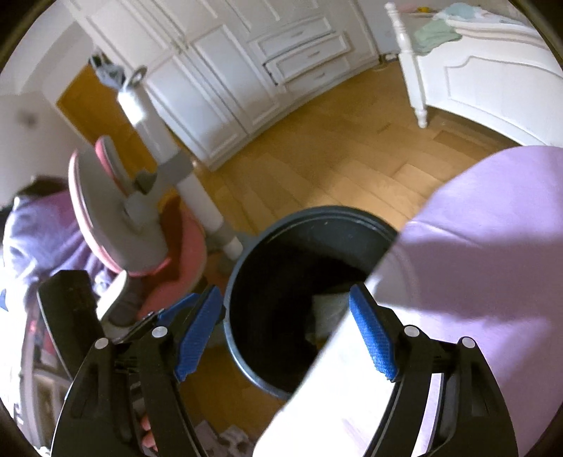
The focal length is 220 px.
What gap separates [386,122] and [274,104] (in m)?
0.966

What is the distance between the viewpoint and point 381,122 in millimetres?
1082

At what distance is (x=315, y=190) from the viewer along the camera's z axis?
1025 millimetres

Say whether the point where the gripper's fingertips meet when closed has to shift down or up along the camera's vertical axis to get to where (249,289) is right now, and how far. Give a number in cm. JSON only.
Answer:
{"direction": "down", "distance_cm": 5.3}

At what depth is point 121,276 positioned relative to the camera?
0.402 metres

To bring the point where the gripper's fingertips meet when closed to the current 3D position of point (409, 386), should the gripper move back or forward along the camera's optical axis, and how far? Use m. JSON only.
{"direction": "back", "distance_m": 0.086}

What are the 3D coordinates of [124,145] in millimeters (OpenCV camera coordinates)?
(-1971, -1118, 2009)

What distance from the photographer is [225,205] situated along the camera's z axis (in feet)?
4.452

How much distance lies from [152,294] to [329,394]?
56.7 cm

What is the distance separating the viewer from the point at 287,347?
1.273ft

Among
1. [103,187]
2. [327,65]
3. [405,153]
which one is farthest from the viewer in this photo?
[327,65]

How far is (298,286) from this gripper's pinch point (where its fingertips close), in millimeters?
333

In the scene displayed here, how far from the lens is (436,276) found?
109 mm

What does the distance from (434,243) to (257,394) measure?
76.6 centimetres

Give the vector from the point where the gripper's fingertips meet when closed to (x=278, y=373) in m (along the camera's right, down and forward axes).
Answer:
(-0.008, 0.165, 0.143)

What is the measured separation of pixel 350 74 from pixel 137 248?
2.268 metres

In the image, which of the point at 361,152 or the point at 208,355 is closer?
the point at 208,355

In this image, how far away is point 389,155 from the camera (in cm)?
91.9

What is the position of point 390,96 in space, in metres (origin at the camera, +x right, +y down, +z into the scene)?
(0.776, -1.001, 1.202)

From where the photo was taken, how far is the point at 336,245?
39.0 cm

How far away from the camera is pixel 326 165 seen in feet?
3.585

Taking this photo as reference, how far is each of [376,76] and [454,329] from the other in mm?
2215

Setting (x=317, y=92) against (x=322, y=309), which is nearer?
(x=322, y=309)

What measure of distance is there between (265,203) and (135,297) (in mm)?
823

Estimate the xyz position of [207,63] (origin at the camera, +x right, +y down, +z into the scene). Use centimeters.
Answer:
(-55.6, -126.8, 116.9)

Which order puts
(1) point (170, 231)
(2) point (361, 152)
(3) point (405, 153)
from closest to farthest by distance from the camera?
(1) point (170, 231)
(3) point (405, 153)
(2) point (361, 152)

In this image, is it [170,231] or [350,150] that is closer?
[170,231]
